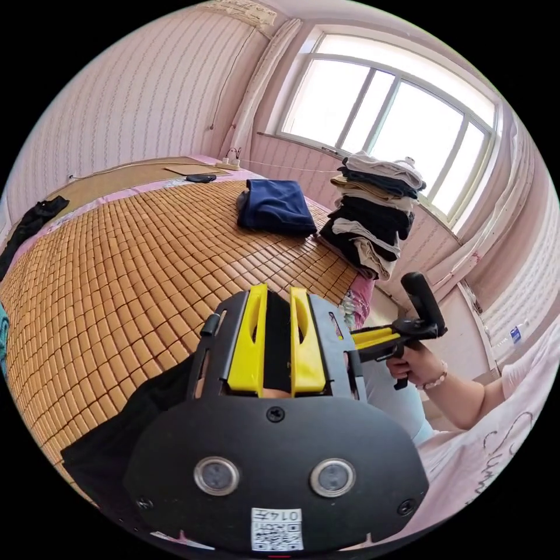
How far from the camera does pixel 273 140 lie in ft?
5.320

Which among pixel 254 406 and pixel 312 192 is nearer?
pixel 254 406

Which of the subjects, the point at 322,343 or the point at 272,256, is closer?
the point at 322,343

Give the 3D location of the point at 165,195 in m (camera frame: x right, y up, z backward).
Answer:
(-0.580, 0.443, -0.616)

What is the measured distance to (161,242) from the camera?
40.8cm

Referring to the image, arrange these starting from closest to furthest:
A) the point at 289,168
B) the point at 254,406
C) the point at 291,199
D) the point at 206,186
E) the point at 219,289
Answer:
the point at 254,406 → the point at 219,289 → the point at 291,199 → the point at 206,186 → the point at 289,168

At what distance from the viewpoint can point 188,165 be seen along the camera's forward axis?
1.085 m

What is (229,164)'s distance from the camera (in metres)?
1.227

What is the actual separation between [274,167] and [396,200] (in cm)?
186.3

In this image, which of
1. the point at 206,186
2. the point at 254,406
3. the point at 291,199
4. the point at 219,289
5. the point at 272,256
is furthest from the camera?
the point at 206,186

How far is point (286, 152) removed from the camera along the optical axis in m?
1.627

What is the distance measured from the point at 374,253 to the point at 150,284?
0.722 meters

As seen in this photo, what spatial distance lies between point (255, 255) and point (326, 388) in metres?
0.463

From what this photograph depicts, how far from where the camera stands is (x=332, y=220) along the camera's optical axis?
65.3 centimetres

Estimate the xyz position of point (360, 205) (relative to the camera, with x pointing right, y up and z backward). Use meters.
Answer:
(0.302, 0.310, -0.553)

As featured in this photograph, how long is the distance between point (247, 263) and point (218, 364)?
40.4 cm

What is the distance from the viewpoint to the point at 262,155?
1.780 m

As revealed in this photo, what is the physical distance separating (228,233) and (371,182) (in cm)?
55.8

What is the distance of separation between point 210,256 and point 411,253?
1.907 m

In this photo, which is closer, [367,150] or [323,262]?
[323,262]

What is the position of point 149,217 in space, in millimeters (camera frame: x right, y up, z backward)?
(-506, 258, -467)

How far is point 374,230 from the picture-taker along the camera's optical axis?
0.553 metres

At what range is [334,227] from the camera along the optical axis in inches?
23.93
